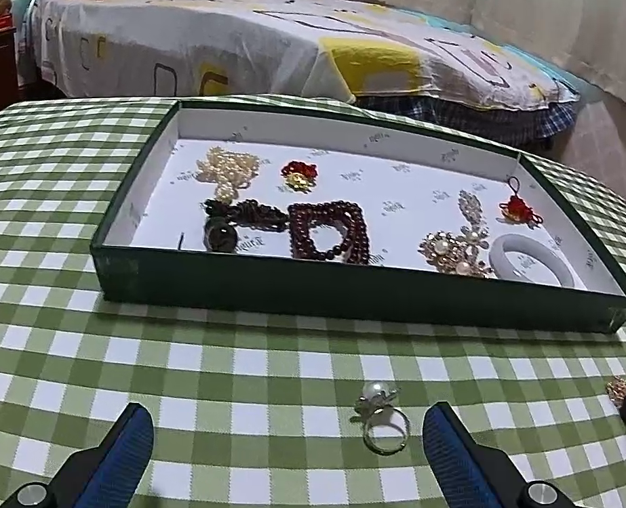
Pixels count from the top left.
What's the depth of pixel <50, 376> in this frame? Its depth is about 148 millimeters.
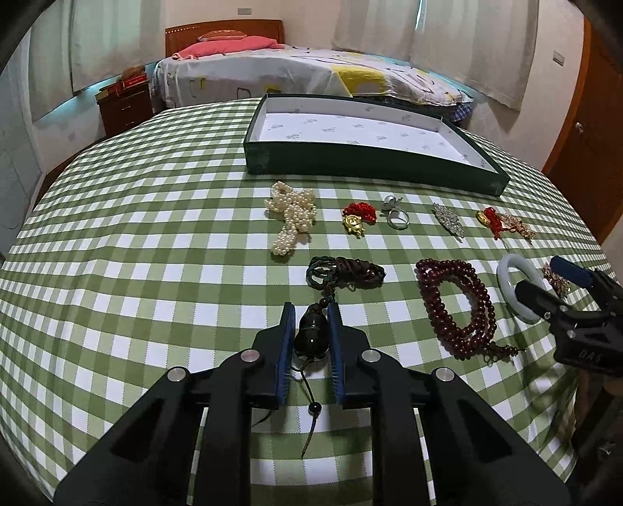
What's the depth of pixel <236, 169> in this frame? Its depth is about 224 millimeters.
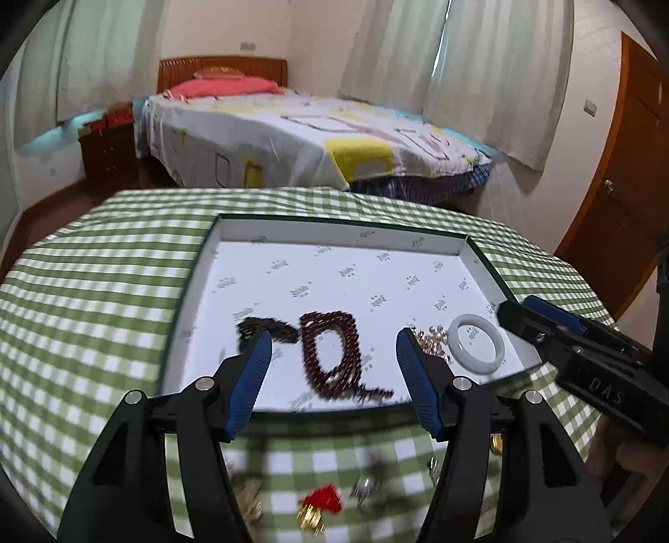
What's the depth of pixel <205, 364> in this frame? Its depth is about 167 millimeters.
